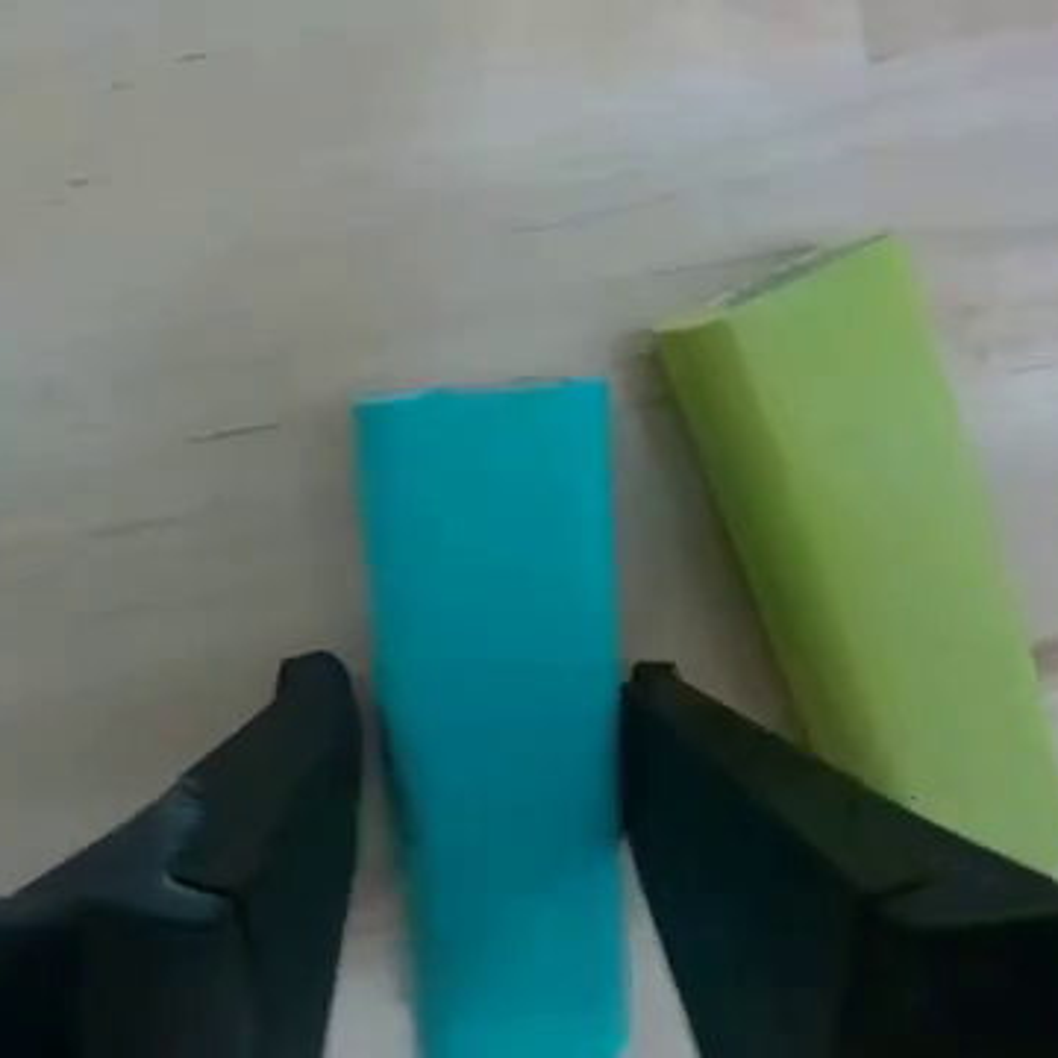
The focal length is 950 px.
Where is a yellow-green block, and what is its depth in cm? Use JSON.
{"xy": [865, 530], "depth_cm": 9.3}
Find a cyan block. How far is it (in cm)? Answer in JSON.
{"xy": [480, 677], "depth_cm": 8.8}
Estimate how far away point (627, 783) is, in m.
0.096
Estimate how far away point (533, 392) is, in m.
0.084
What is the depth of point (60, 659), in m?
0.099
